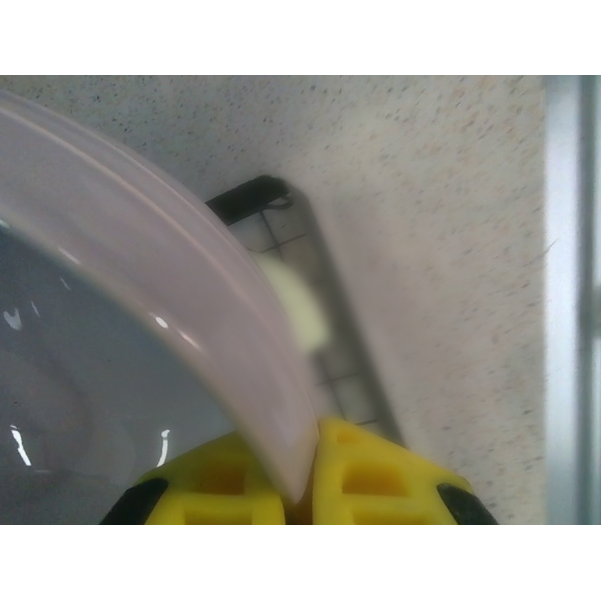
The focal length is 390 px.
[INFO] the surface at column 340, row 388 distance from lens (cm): 30.4
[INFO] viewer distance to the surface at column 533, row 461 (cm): 26.9
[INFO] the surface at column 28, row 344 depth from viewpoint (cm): 14.3
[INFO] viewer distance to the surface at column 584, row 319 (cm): 25.4
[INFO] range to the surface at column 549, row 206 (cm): 25.3
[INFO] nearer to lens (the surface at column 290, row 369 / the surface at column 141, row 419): surface at column 290, row 369
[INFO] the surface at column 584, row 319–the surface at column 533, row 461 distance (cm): 10.4
